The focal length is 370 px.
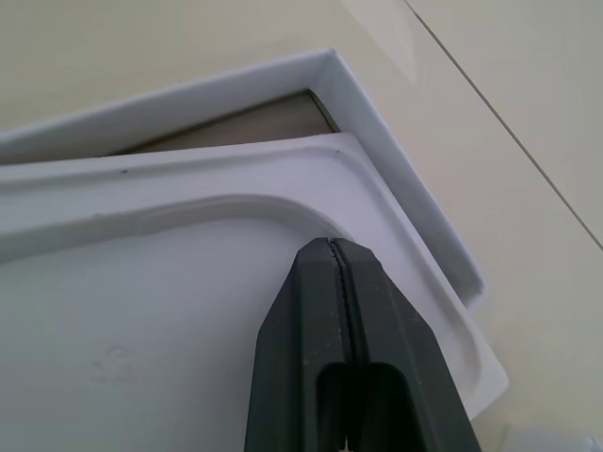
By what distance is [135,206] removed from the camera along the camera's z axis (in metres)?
0.09

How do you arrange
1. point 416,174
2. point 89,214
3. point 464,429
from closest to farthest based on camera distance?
point 464,429
point 89,214
point 416,174

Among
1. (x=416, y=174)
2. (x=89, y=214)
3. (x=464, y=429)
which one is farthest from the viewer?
(x=416, y=174)

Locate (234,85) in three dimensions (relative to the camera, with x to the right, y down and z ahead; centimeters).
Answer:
(-1.9, -4.2, 11.1)

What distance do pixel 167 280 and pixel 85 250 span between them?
20 millimetres

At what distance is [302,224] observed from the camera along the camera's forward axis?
10.0 cm

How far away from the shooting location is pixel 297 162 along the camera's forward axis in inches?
4.15

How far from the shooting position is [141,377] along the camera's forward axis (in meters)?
0.08

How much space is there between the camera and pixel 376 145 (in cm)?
11.7

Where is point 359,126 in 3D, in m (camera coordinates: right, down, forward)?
(0.020, -0.031, 0.119)

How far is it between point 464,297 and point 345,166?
0.181 feet

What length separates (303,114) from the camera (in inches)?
4.85

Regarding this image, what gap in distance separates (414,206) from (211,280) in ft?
0.21

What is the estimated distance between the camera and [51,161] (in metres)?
0.09

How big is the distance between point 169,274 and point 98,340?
2.0cm

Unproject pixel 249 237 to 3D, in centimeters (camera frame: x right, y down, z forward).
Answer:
(-1.2, 0.3, 9.7)

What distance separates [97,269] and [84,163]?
0.03m

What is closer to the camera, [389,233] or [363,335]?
[363,335]

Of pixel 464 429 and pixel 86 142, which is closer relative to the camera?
pixel 464 429

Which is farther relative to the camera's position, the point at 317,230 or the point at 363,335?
the point at 317,230

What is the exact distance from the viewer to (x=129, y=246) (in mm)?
87

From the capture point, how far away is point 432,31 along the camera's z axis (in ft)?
0.58

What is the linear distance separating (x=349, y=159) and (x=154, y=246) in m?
0.06
